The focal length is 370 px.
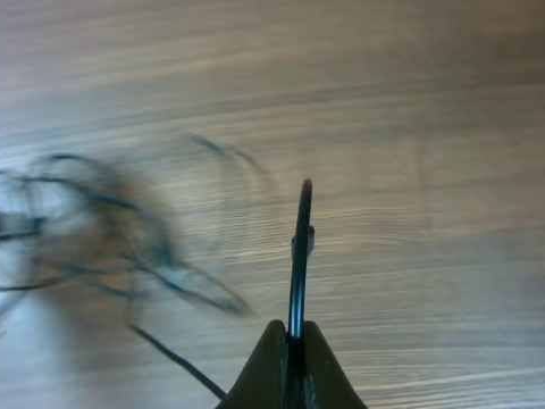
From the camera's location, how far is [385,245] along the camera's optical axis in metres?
0.333

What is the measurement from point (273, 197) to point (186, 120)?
0.395 feet

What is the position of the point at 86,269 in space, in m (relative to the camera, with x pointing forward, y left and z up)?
(0.360, 0.176, -0.062)

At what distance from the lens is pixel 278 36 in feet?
1.277

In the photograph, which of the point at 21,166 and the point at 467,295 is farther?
the point at 21,166

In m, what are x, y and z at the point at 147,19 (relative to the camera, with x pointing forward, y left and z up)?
(0.411, 0.137, 0.203)

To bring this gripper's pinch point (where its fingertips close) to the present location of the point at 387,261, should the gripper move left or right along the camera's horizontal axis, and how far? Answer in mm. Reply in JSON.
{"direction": "right", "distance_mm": 100}

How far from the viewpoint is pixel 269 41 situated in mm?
389

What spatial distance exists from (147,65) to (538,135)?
1.324ft

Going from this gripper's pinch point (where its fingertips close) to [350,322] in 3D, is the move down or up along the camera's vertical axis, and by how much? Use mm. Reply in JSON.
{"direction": "down", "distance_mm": 70}

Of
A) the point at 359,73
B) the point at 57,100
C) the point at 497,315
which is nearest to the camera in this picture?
the point at 497,315

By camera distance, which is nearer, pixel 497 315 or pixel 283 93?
pixel 497 315

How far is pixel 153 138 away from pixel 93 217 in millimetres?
98

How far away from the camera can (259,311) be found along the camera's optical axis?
33.4cm

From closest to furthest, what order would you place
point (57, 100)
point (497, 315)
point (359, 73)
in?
point (497, 315) → point (359, 73) → point (57, 100)

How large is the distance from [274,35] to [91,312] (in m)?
0.330

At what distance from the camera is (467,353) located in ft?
1.008

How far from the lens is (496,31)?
0.365 metres

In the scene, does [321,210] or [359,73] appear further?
[359,73]

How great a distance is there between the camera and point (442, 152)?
1.131 ft

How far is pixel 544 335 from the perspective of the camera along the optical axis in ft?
0.993

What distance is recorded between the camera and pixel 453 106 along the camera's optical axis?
13.91 inches

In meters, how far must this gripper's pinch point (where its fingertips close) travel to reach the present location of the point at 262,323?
0.248

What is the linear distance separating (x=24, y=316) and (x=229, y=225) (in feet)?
0.692

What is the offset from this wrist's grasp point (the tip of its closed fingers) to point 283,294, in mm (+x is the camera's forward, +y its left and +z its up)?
(240, -5, -47)

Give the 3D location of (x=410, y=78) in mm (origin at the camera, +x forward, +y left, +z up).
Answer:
(364, -140, 127)

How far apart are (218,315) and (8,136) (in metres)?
0.292
